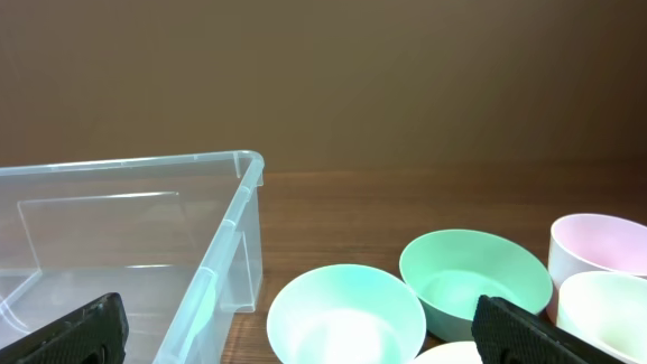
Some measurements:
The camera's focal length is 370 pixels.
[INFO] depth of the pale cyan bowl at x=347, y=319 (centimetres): 32.7
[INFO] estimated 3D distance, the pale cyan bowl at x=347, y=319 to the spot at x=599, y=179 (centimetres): 45.5
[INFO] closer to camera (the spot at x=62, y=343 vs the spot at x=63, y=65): spot at x=62, y=343
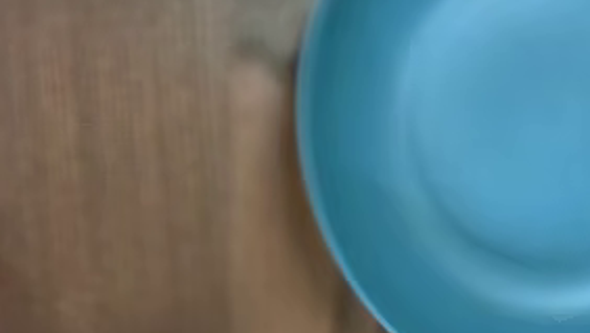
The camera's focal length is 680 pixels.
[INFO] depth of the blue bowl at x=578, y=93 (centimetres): 25.2
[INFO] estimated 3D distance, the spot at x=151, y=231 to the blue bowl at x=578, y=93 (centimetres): 16.8
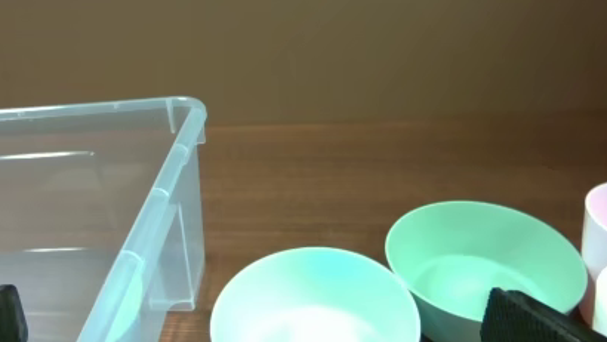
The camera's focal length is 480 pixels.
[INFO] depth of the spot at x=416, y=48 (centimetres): 58.3
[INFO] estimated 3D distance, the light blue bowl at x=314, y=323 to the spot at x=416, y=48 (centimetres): 37.6
